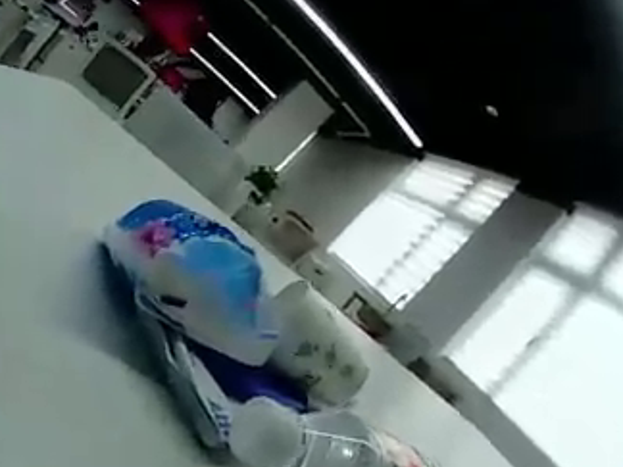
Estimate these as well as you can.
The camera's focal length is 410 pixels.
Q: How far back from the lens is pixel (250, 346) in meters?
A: around 0.29 metres
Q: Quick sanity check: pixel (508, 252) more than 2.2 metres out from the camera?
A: yep
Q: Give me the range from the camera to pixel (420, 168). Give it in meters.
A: around 5.04 metres
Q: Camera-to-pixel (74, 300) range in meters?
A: around 0.22 metres
